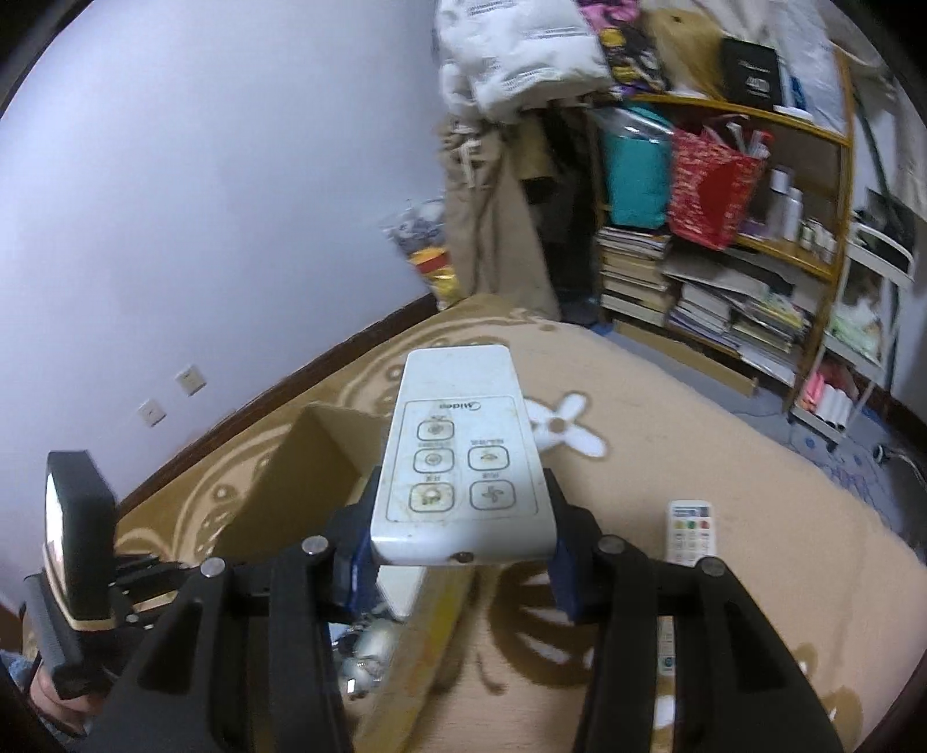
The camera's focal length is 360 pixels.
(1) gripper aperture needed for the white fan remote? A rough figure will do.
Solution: 49 mm
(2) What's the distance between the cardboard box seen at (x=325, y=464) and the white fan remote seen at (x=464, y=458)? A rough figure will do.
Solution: 209 mm
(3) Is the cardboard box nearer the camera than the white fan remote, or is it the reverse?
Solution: the white fan remote
